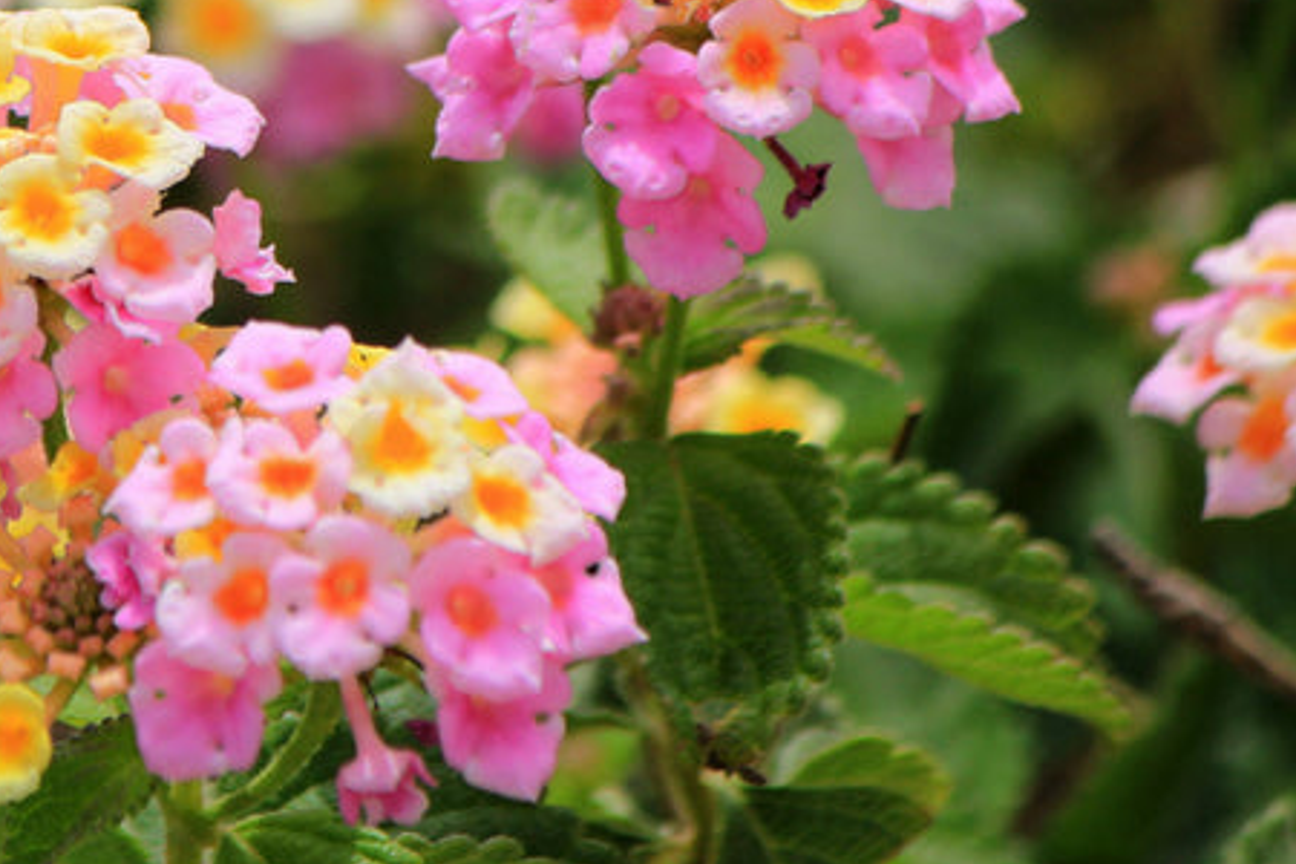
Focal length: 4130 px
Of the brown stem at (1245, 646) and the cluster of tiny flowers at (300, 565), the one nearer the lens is the cluster of tiny flowers.
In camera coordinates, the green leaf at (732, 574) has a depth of 25.3 cm.
